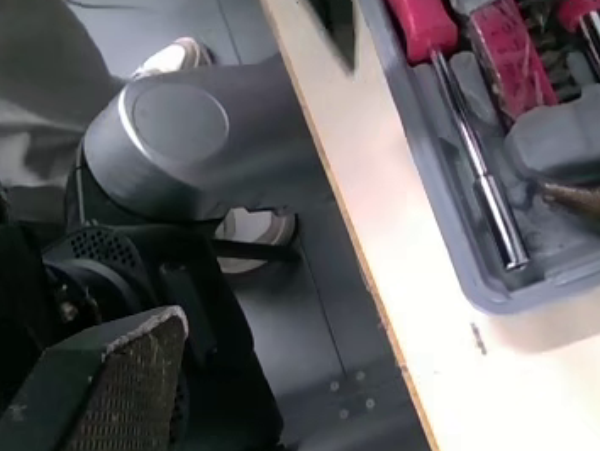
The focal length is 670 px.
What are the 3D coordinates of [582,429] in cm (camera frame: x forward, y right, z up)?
(20.2, 9.1, -6.6)

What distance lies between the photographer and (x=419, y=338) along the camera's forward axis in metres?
0.234

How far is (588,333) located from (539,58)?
3.81 inches

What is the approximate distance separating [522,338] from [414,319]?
4.0 centimetres

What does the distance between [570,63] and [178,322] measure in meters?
0.180

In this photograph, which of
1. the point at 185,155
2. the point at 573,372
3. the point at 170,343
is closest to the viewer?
the point at 170,343

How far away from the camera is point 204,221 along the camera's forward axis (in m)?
0.412

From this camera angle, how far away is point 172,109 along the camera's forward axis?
1.272 feet

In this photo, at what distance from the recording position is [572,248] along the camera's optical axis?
0.687ft

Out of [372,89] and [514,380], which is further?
[372,89]

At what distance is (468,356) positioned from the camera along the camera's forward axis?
0.735 feet

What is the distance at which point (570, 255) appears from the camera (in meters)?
0.209

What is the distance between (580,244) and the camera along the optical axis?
0.208 m

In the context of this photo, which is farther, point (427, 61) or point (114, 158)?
point (114, 158)

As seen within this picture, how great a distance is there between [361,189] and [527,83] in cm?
7.2

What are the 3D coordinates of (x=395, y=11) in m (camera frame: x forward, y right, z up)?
(0.259, 0.038, 0.082)

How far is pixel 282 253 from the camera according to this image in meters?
0.980

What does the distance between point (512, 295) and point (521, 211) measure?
29 mm

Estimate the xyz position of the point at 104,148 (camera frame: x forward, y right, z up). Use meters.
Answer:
(0.386, -0.109, 0.043)

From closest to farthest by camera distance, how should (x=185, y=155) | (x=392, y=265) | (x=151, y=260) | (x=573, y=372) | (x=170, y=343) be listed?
(x=170, y=343)
(x=573, y=372)
(x=392, y=265)
(x=151, y=260)
(x=185, y=155)

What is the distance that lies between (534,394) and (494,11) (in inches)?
5.36

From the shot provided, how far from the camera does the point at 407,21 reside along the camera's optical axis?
25.1cm

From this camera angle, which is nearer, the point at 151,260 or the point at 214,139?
the point at 151,260
